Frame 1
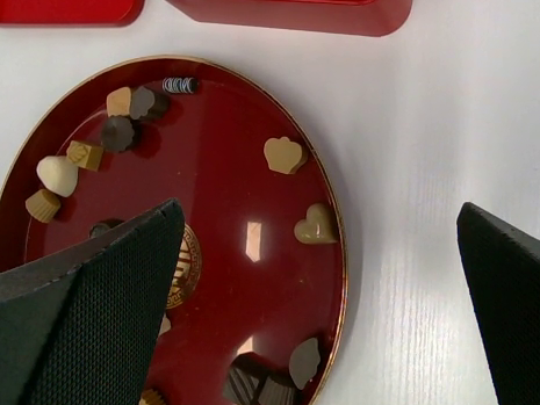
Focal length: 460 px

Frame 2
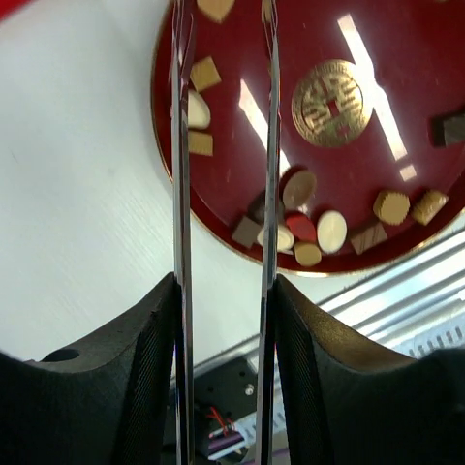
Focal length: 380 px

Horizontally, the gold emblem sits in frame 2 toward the right.
